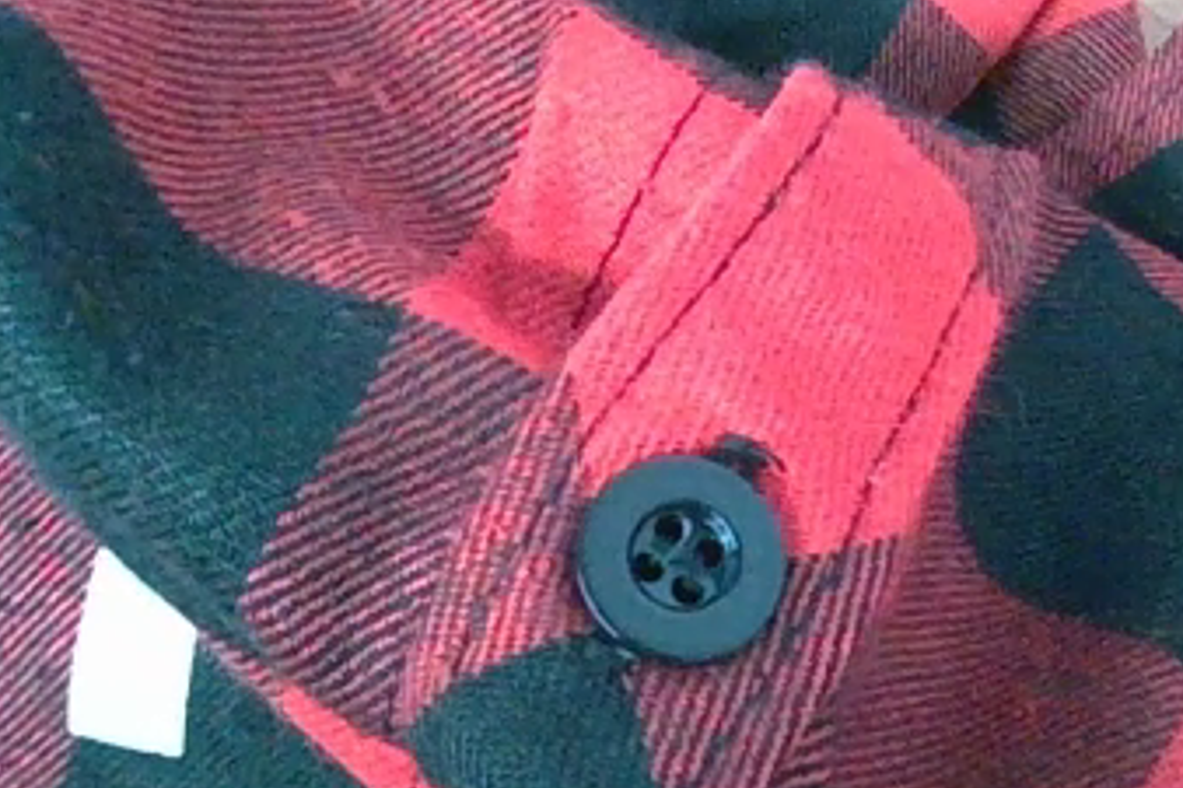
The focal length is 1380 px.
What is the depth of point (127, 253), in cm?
10.0
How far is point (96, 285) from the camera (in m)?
0.098
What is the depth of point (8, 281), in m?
0.095
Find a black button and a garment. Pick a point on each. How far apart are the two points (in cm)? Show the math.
Black button: at (684, 558), depth ≈ 8.5 cm
Garment: at (187, 243), depth ≈ 10.3 cm
Gap in the image plane ≈ 4.3 cm
Depth gap = 10.3 - 8.5 = 1.8 cm
Straight-line distance = √(gap in the image plane² + depth gap²) = √(4.3² + 1.8²) = 4.7 cm
